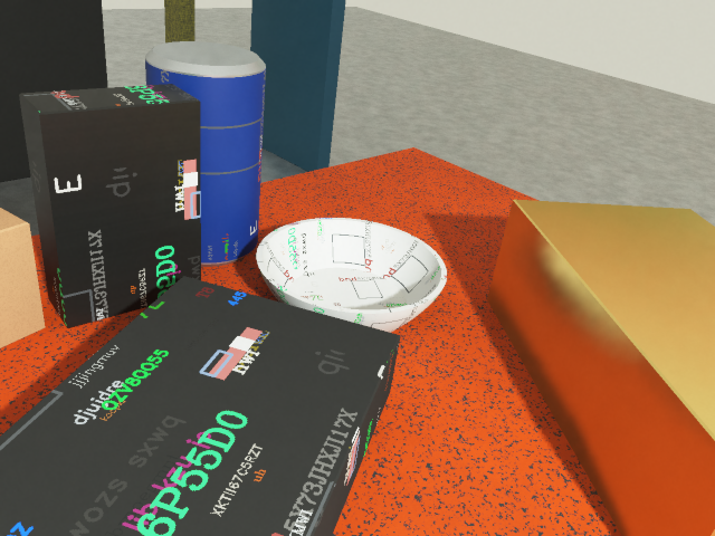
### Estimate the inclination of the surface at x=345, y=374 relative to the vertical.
90°

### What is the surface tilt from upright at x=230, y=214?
0°

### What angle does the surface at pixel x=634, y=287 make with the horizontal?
0°

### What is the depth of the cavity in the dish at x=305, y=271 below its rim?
0.026 meters

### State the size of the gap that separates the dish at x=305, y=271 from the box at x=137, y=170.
0.031 meters

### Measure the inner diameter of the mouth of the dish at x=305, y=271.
0.101 meters

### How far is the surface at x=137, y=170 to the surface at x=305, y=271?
0.123 meters

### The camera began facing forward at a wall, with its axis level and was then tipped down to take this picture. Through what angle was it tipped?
30°

